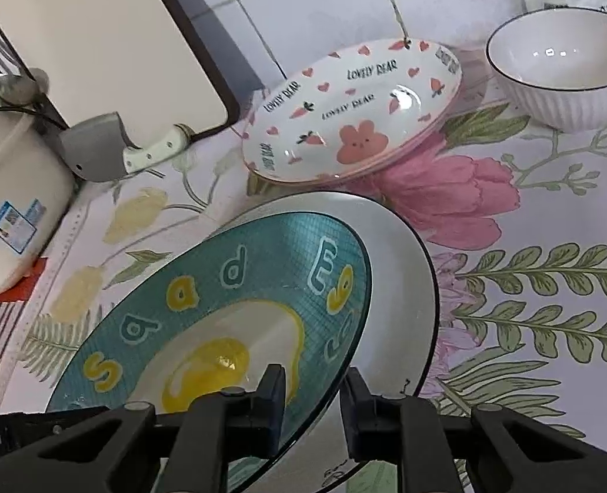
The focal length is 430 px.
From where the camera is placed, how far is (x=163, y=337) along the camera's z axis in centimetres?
23.5

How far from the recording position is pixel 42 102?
1.752ft

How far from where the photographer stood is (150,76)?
1.518 ft

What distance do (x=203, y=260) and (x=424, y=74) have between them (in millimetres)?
256

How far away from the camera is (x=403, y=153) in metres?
0.297

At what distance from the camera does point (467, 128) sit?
1.026 feet

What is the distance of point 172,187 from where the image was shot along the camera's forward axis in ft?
1.533

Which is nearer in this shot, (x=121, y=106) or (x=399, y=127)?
(x=399, y=127)

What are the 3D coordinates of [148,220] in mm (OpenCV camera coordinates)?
(-166, -29, 452)

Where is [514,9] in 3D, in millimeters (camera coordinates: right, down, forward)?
(201, -232, 344)

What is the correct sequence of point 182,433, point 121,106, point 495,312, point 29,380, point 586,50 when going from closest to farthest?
point 182,433 < point 495,312 < point 586,50 < point 29,380 < point 121,106

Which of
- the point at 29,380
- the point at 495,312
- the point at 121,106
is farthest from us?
the point at 121,106

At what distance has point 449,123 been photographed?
1.066ft

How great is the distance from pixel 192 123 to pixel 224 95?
0.189 feet

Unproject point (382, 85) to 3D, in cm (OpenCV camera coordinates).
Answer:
(7.3, -15.1, 38.8)

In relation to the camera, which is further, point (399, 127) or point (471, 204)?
point (399, 127)

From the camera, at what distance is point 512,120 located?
11.67 inches

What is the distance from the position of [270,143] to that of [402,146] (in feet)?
0.454

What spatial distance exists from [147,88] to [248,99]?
122 millimetres

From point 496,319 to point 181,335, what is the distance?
0.559ft

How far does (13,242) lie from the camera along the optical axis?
51.4cm

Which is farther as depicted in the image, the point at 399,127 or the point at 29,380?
the point at 29,380

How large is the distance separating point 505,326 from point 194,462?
18.7cm
